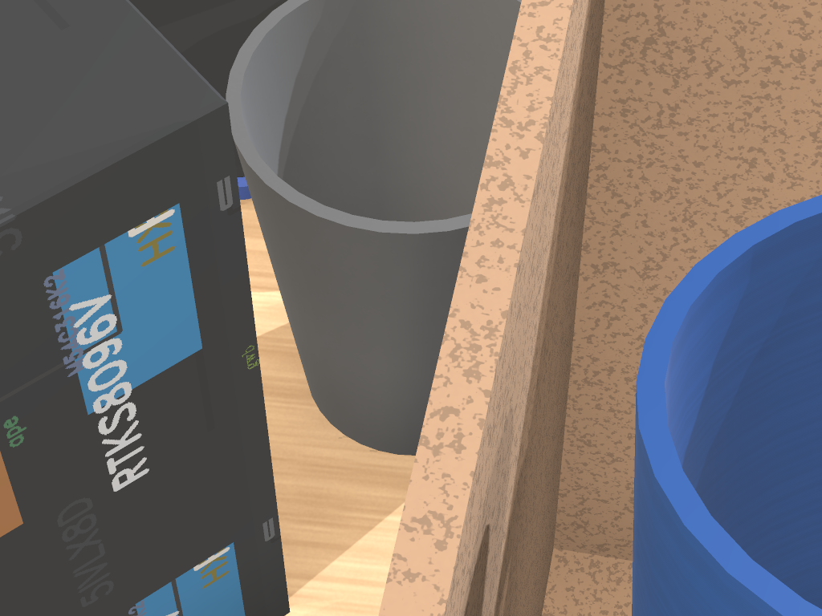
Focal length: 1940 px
1. For this image, determine the depth of the cup at (377, 152). In inches, please.
17.7 inches.
2. Check if the spot at pixel (457, 116) is closer to camera than the spot at pixel (140, 496).
No.
3. Let me know the depth of the spot at pixel (53, 349). In inches, please.
12.3 inches.
4. Who's farther from the camera here, the spot at pixel (599, 10) or the spot at pixel (276, 47)?
The spot at pixel (276, 47).
5. Which is nearer in depth, the spot at pixel (317, 403) or the spot at pixel (454, 476)?
The spot at pixel (454, 476).
